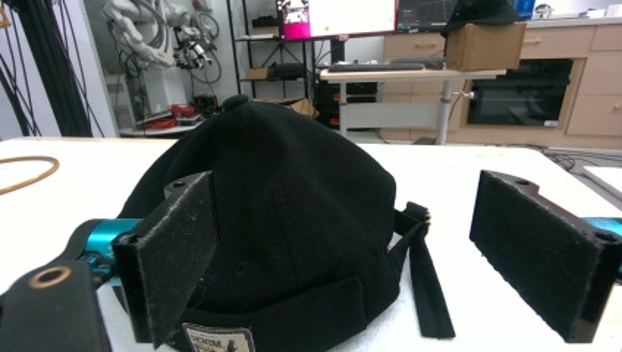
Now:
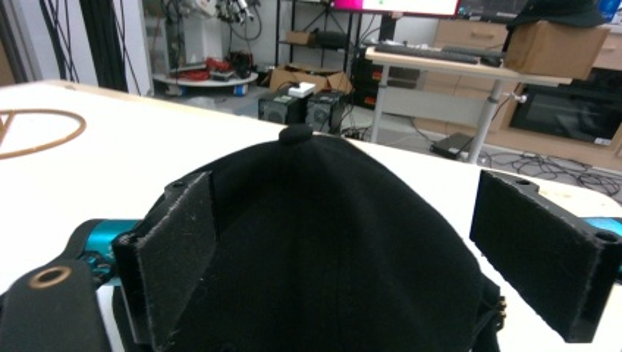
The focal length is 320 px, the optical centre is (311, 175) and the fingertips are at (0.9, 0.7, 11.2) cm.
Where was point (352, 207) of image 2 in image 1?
[280, 137]
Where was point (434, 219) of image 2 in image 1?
[354, 149]
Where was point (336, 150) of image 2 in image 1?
[266, 106]
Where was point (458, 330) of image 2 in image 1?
[377, 219]
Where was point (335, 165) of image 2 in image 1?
[264, 114]
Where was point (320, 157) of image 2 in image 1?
[253, 111]
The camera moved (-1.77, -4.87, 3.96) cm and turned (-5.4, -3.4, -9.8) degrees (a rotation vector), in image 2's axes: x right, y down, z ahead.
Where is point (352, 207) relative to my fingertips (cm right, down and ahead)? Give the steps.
Match in image 1: (280, 137)
Lens distortion: small
Without the rotation = (280, 137) rotated by (5.4, 3.4, 9.8) degrees = (308, 103)
Parallax in y = 103 − 207 = -104 px
Pixels from centre = 103 − 175 = -72 px
Depth = (focal length × move down − pixels from centre × move ahead) ÷ parallax = (320 × (-4.87) − (-72) × 3.96) ÷ (-104) = (-1558.4 − (-285.12)) ÷ (-104) = -1273.28 ÷ (-104) = 12.2 cm
Right of the camera = (x − centre x) × depth ÷ focal length = (352 − 311) × 12.2 ÷ 320 = 1.6 cm
Down from the camera = (y − centre y) × depth ÷ focal length = (207 − 175) × 12.2 ÷ 320 = 1.2 cm
Offset = (right, down, depth) − fingertips = (1.6, 1.2, 12.2) − (0.9, 0.7, 11.2) = (0.7, 0.5, 1.0) cm
Would the fingertips close on that exact spot? maybe
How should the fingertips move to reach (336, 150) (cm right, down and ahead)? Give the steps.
Match in image 1: (266, 106)
Lens distortion: small
Without the rotation = (266, 106) rotated by (5.4, 3.4, 9.8) degrees = (299, 69)
Parallax in y = 69 − 150 = -81 px
Pixels from centre = 69 − 175 = -106 px
Depth = (focal length × move down − pixels from centre × move ahead) ÷ parallax = (320 × (-4.87) − (-106) × 3.96) ÷ (-81) = (-1558.4 − (-419.76)) ÷ (-81) = -1138.64 ÷ (-81) = 14.1 cm
Right of the camera = (x − centre x) × depth ÷ focal length = (336 − 311) × 14.1 ÷ 320 = 1.1 cm
Down from the camera = (y − centre y) × depth ÷ focal length = (150 − 175) × 14.1 ÷ 320 = -1.1 cm
Offset = (right, down, depth) − fingertips = (1.1, -1.1, 14.1) − (0.9, 0.7, 11.2) = (0.2, -1.8, 2.9) cm
Would the fingertips close on that exact spot? no
